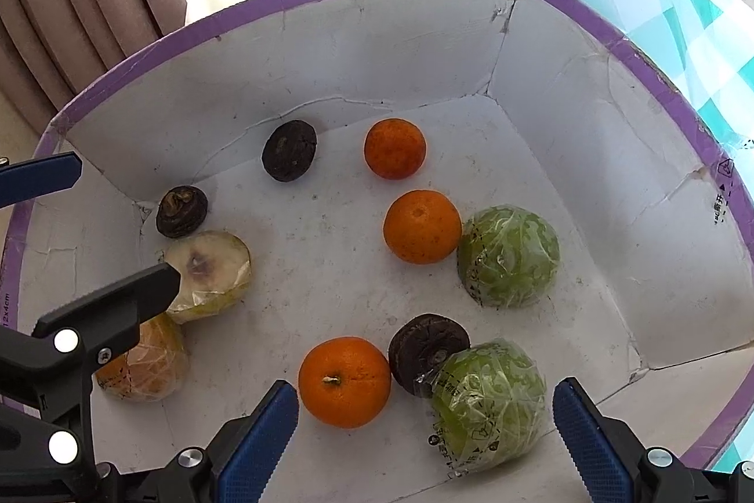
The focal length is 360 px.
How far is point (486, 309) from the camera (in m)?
0.205
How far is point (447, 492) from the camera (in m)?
0.161
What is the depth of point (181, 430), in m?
0.166
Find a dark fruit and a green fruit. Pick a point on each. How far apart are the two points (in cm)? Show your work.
Dark fruit: at (419, 348), depth ≈ 16.9 cm
Green fruit: at (506, 252), depth ≈ 18.1 cm
Gap across the image ≈ 6.5 cm
Depth gap = 18.1 − 16.9 = 1.2 cm
Distance = √(gap across the image² + depth gap²) = √(6.5² + 1.2²) = 6.6 cm
